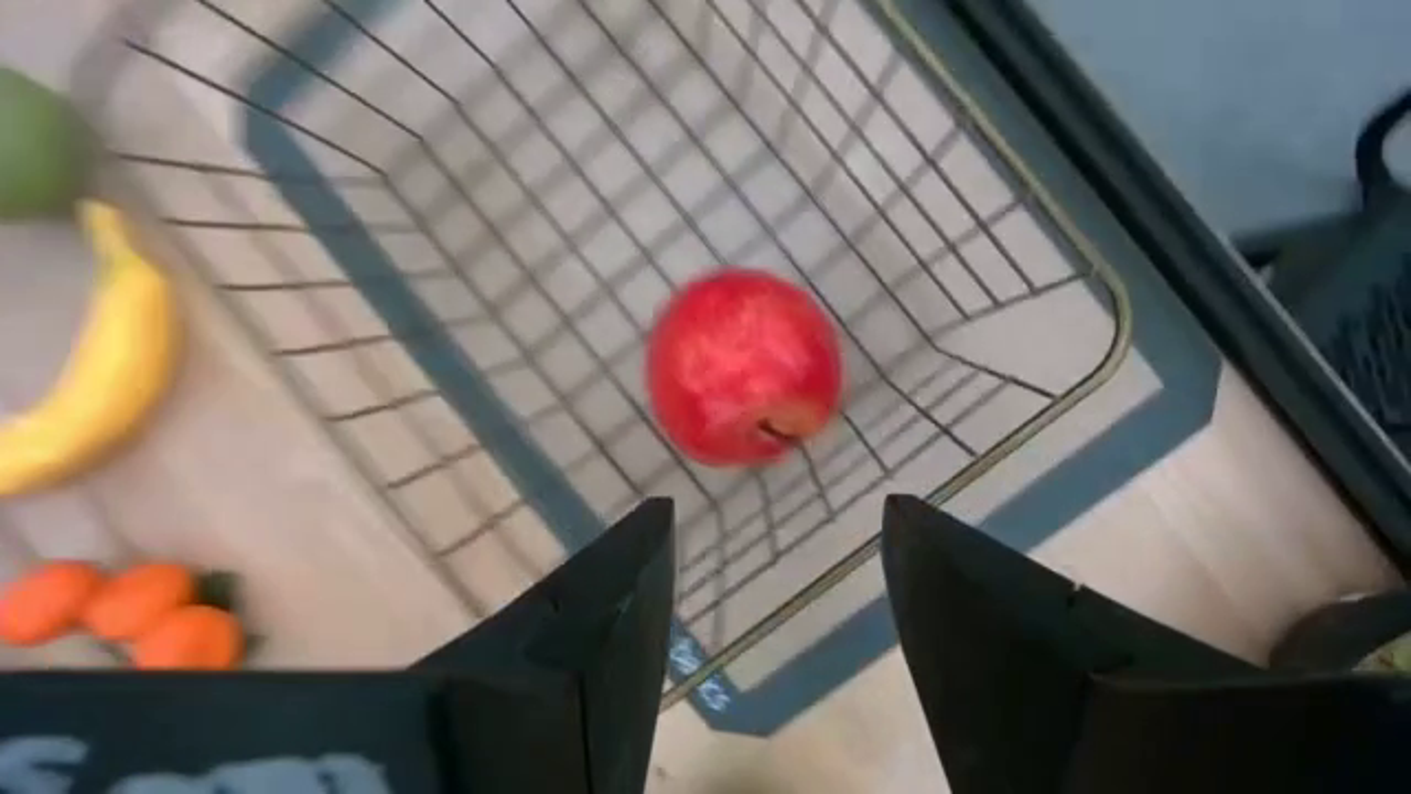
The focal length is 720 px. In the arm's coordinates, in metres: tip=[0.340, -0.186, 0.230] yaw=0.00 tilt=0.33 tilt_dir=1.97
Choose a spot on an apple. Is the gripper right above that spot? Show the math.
Apple: pixel (746, 367)
Spot straight below the gripper: (795, 427)
Error right in the image ≈ -0.018 m
Error up in the image ≈ 0.023 m
Image right, in the arm's axes = (cos(yaw), sin(yaw)) = (cos(0.00), sin(0.00)) = (1.000, 0.000)
Image up, in the arm's axes = (-sin(yaw), cos(yaw)) = (0.000, 1.000)
Move = error right · image right + error up · image up = -0.018 · (1.000, 0.000) + 0.023 · (0.000, 1.000) = (-0.018, 0.023) m
Goal = tip + move = (0.340, -0.186) + (-0.018, 0.023) = (0.322, -0.163) m
Length of the move = √((-0.018)² + 0.023²) = 0.029 m
Lined up (within 0.02 m)? 0.029 ≥ 0.02, so no
